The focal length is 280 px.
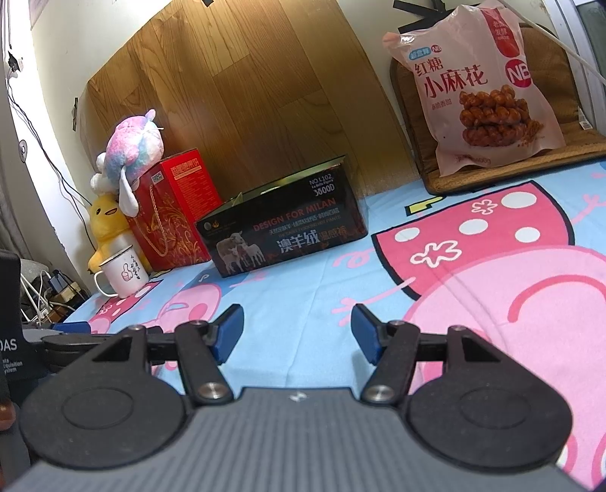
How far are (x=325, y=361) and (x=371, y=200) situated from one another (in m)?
0.31

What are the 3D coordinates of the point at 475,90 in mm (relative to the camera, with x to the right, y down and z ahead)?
(236, -203, 277)

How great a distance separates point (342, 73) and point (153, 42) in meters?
0.42

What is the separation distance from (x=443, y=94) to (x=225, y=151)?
1.318 ft

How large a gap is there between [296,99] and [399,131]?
0.18m

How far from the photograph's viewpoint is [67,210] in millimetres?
678

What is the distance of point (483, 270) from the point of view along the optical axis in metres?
0.17

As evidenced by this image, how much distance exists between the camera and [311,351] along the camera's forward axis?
0.18 metres

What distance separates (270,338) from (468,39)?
44.2 cm

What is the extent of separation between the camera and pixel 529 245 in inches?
6.32

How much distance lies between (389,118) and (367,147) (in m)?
0.07

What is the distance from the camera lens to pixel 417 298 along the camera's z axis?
0.18m

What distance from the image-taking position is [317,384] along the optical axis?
0.500ft

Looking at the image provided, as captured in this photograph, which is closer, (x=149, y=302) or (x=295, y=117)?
(x=149, y=302)

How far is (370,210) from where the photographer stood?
37.9 cm

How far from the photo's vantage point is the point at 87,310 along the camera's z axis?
510 mm

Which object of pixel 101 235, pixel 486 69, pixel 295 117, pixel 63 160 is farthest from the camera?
pixel 63 160

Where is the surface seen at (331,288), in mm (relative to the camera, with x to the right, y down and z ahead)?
(30, 38, 240)

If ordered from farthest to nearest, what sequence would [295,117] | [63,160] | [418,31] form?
[63,160]
[295,117]
[418,31]

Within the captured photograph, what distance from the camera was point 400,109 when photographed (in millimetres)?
407

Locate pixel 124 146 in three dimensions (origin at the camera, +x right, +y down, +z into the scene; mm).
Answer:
(-326, -186, 441)

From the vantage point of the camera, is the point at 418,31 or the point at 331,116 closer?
the point at 418,31

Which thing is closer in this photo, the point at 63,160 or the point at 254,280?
the point at 254,280
